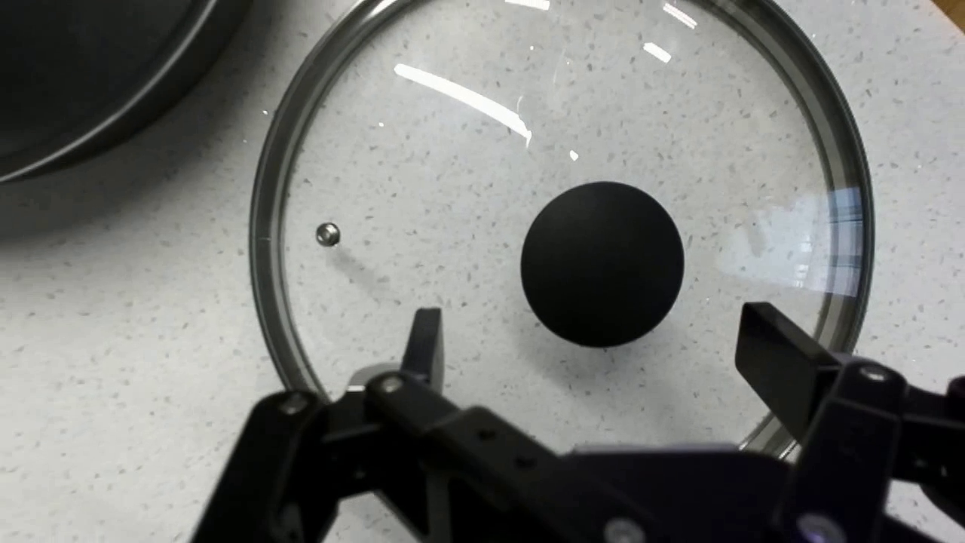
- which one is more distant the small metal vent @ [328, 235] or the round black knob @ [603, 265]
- The small metal vent
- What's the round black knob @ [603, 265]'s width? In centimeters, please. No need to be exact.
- 6 centimeters
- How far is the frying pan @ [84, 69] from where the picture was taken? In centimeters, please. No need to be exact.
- 23 centimeters
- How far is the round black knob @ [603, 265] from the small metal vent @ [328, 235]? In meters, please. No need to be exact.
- 0.12 meters
